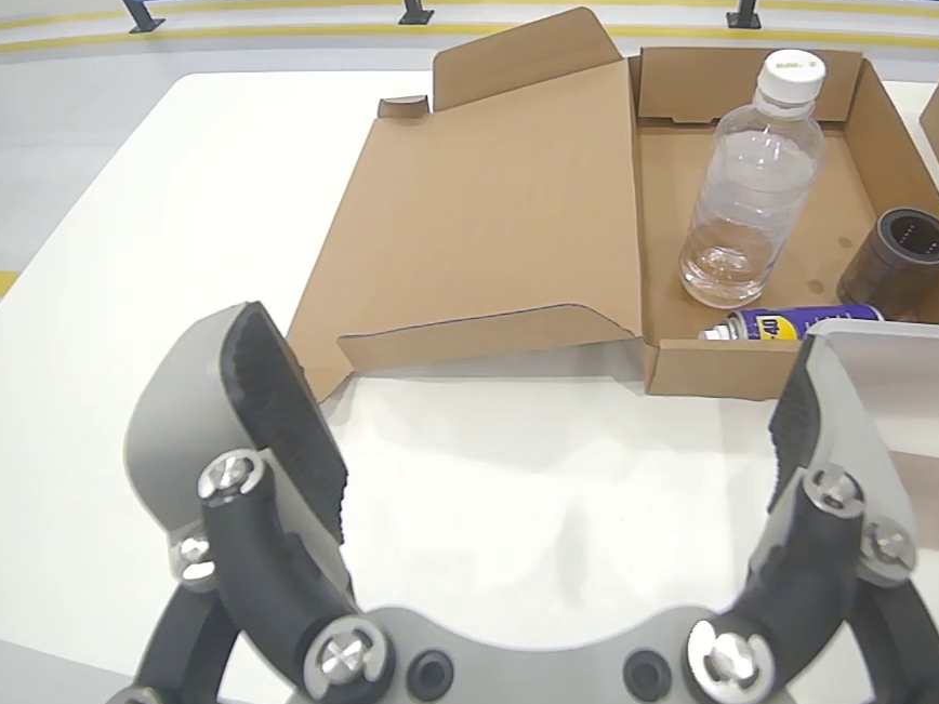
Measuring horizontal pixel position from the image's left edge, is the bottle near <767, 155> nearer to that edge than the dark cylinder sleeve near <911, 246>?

yes

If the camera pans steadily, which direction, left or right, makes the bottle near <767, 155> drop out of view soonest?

left

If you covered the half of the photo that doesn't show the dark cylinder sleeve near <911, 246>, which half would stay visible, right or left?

right

